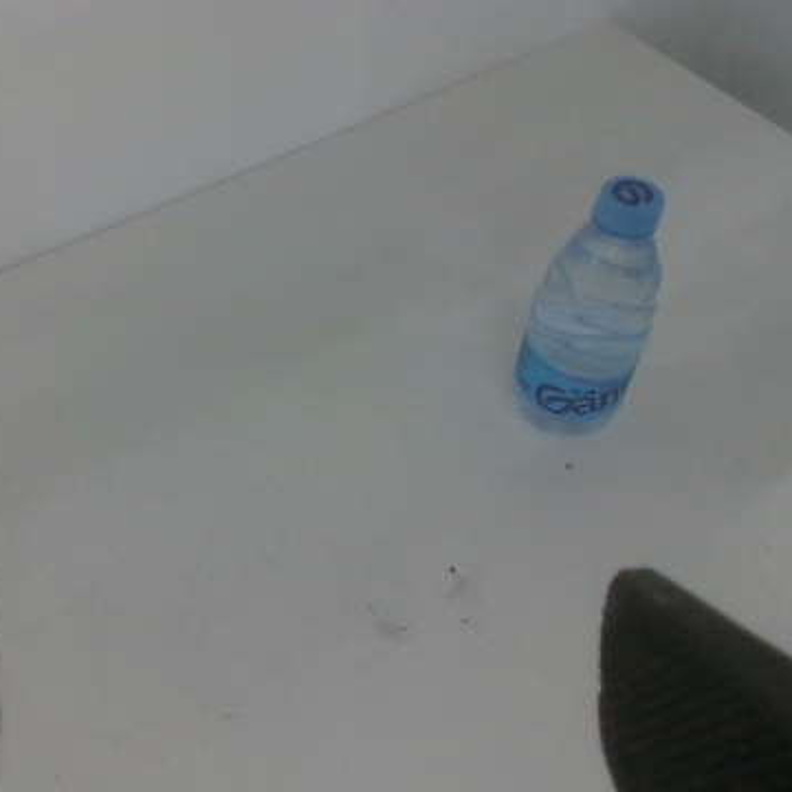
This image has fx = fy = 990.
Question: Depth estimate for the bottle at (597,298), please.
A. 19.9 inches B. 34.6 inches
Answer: A

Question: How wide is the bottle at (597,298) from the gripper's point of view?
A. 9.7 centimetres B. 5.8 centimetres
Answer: B

